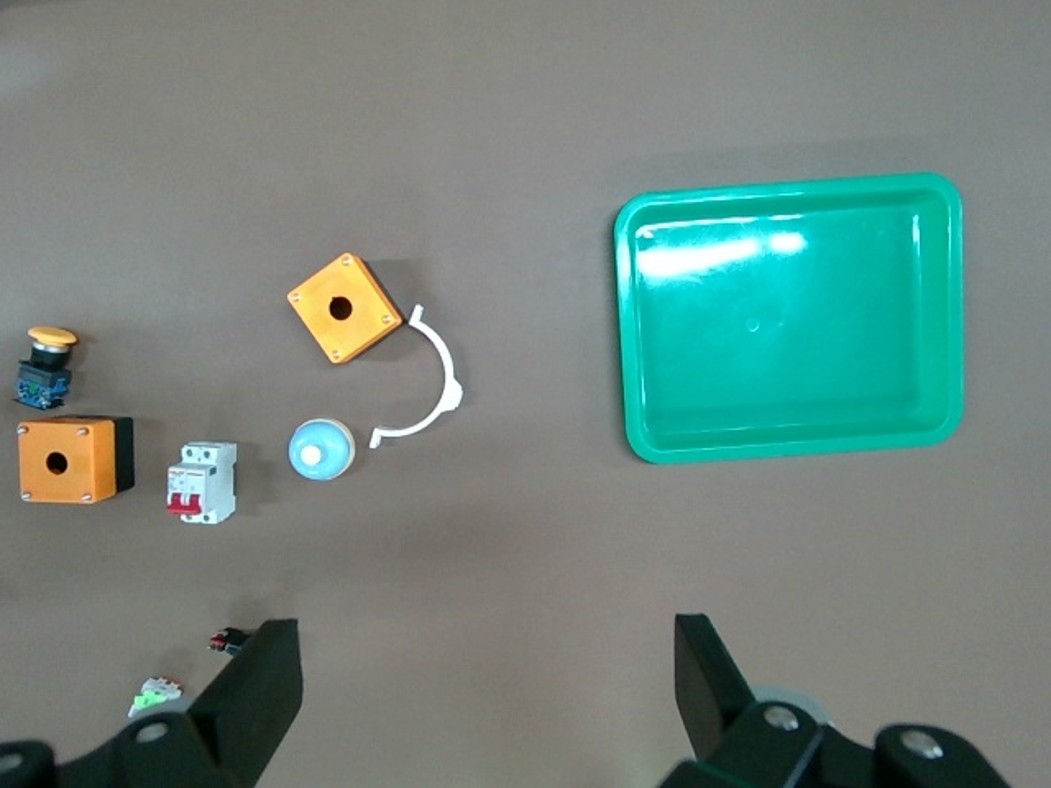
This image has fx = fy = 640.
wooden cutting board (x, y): not found
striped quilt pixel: no striped quilt in view
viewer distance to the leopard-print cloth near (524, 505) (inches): not in view
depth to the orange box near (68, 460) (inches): 23.7
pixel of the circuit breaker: (202, 483)
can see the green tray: yes
